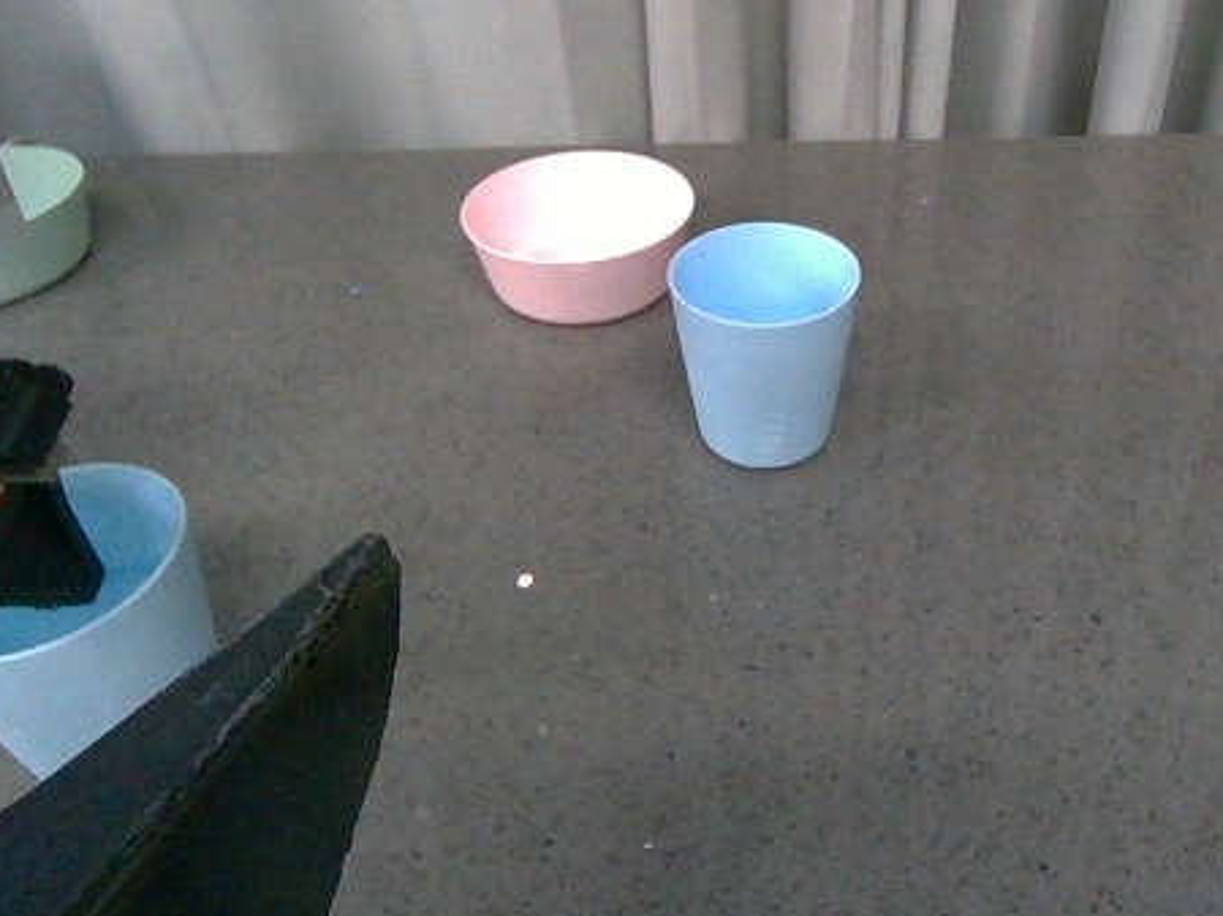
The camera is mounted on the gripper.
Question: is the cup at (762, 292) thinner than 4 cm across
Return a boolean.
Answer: false

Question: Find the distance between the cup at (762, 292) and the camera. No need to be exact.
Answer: 47 cm

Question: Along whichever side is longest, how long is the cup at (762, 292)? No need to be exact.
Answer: 10 cm

